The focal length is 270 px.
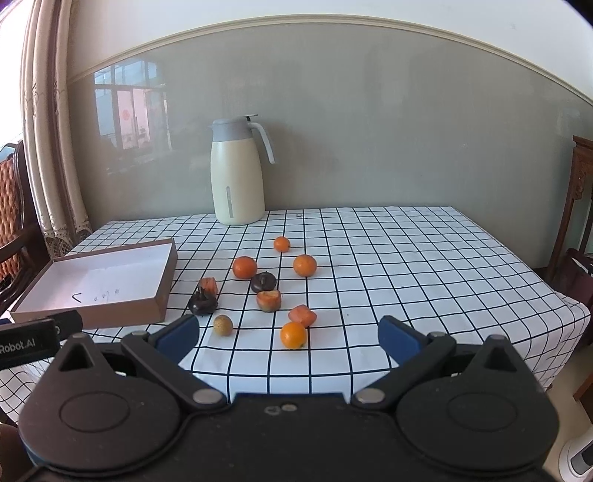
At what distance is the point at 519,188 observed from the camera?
72.0 centimetres

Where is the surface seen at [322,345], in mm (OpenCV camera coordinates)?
(40, 116, 327)

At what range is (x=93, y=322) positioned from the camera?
0.342 metres

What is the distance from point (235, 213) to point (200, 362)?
431mm

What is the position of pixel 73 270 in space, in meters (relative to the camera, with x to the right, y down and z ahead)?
(-0.497, 0.044, 0.489)

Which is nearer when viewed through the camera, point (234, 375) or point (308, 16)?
point (234, 375)

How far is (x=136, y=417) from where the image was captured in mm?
44

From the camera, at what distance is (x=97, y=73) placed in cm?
59.2

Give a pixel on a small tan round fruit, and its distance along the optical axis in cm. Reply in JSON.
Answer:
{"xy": [223, 325], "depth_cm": 33.9}

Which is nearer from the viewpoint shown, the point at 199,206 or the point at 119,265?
the point at 119,265

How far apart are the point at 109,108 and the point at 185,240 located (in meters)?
0.535

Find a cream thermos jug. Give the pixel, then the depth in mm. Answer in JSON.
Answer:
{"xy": [237, 178], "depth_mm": 636}

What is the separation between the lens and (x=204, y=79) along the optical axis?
2.063 feet

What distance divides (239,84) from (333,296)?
23.62 inches

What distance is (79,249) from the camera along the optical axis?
2.016 feet

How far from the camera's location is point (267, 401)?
5.6 cm

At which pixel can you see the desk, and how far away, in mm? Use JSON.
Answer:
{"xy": [408, 260], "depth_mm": 497}

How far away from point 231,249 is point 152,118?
48.9cm

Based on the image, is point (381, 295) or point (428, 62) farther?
point (428, 62)

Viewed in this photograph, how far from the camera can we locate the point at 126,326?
35.9 cm
